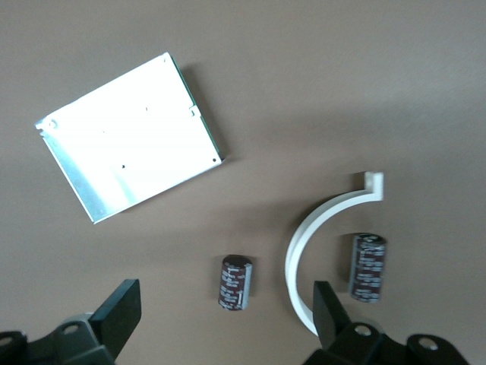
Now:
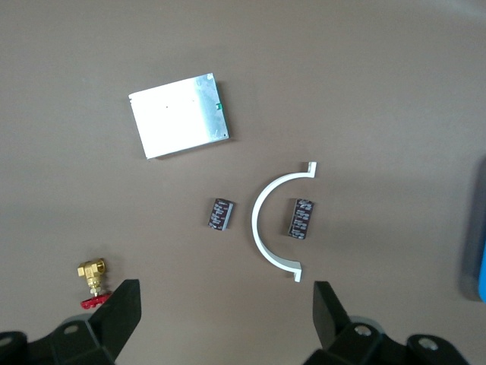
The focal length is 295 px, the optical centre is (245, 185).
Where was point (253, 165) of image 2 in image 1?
[273, 194]
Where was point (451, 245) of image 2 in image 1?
out of view
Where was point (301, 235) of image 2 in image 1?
[373, 297]
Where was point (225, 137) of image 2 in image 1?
[217, 162]
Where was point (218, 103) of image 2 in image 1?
[191, 106]
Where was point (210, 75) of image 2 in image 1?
[167, 59]
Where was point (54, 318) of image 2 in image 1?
out of view
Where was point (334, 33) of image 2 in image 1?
out of view
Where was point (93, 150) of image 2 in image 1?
[15, 217]
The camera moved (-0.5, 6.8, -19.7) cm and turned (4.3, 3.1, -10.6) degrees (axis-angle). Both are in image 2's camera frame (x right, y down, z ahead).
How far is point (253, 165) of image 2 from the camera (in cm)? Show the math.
Same point in image 1: (273, 194)
Lens distortion: small
With the camera's turn undone = (273, 194) rotated by (-4.3, -3.1, 10.6) degrees = (253, 220)
Parallax in y = 220 − 165 = 55 px
Pixels from centre = 220 − 185 = 35 px
Depth = (focal length × move down − pixels from centre × move ahead) / parallax = (295 × 6.8 − 35 × (-19.7)) / 55 = (2006 − (-689.5)) / 55 = 2695.5 / 55 = 49.0 cm
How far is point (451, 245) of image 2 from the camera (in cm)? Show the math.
Same point in image 1: out of view, so can't triangulate
Depth ≈ 51.0 cm
